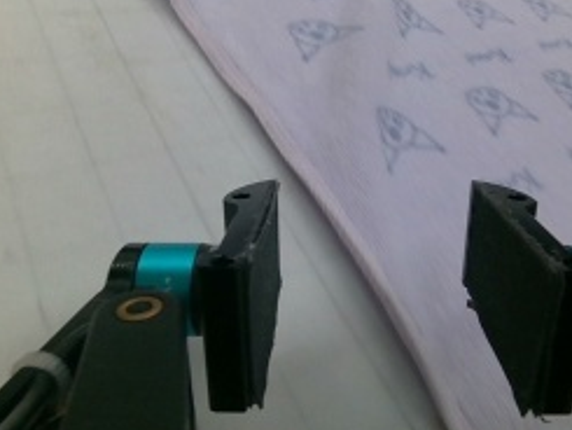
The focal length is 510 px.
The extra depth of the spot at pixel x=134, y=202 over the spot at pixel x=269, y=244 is 4.6 cm.
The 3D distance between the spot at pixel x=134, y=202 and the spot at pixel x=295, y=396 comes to 6.3 cm.
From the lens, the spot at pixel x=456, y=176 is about 16.6 cm away.
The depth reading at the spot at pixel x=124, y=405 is 5.4 cm.
